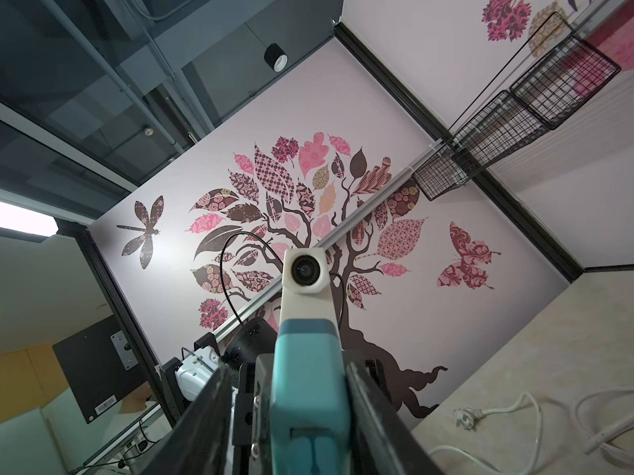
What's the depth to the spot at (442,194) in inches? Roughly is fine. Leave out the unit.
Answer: 32
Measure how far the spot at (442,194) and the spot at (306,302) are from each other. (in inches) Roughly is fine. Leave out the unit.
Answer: 29
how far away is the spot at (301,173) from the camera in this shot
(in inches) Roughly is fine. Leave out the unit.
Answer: 32
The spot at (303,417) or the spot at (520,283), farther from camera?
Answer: spot at (520,283)
